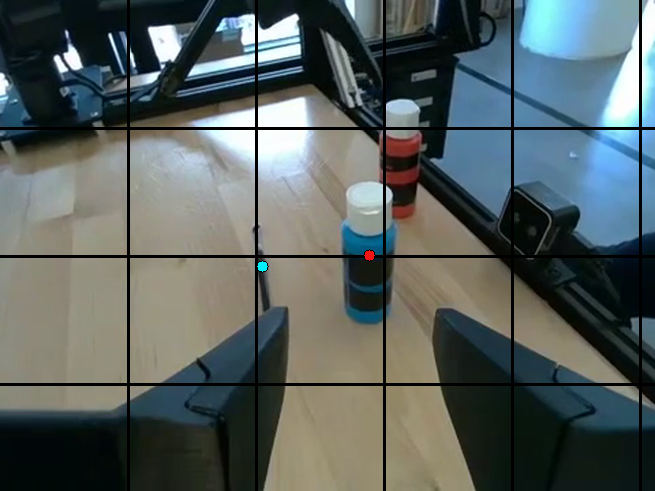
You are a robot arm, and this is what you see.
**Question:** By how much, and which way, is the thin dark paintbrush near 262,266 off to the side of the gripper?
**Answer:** Left: 2.2 in.

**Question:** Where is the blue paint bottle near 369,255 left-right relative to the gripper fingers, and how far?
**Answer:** Right: 0.8 in.

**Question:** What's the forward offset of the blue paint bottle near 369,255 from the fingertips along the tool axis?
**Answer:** 6.1 in.

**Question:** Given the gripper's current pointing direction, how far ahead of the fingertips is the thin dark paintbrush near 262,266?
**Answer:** 9.2 in.

